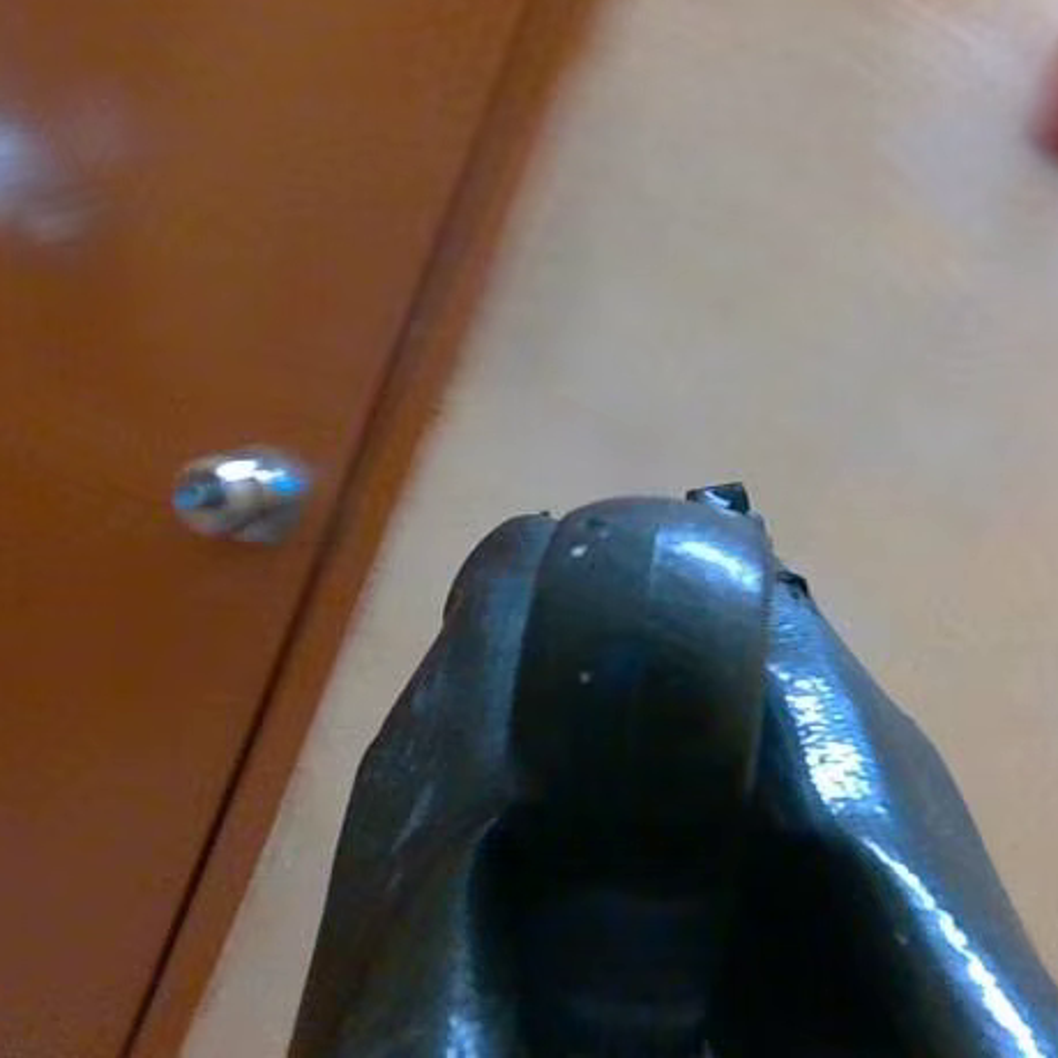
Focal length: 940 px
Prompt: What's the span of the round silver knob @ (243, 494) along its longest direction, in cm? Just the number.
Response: 7.8

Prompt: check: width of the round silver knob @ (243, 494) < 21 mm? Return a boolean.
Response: false

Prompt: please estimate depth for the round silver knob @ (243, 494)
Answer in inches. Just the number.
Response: 21.5

